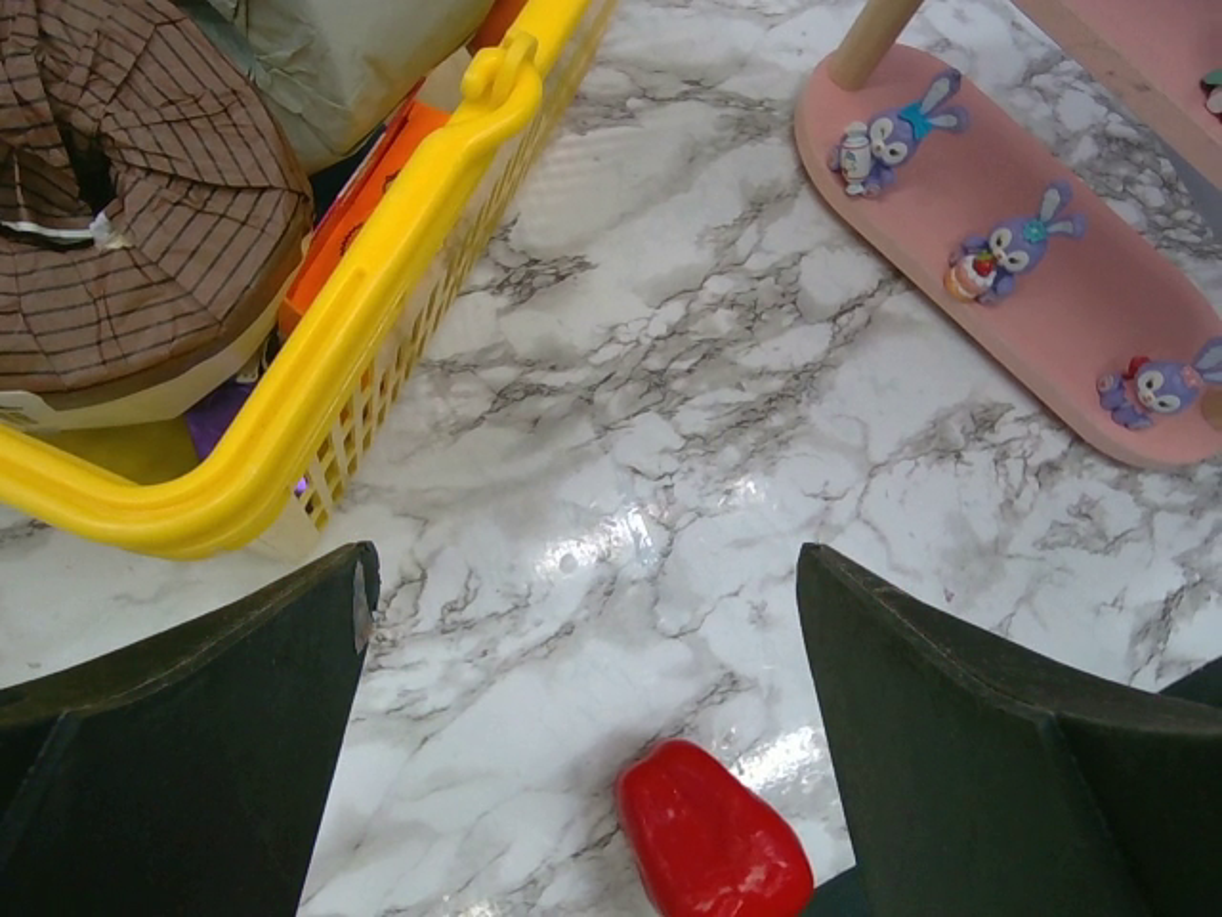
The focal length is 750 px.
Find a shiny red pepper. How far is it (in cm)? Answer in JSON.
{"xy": [718, 854], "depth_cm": 32.6}
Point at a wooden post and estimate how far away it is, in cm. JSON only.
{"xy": [871, 42], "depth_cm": 48.3}
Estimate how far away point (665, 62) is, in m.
0.539
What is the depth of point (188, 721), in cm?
8.6
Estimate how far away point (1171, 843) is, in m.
0.054
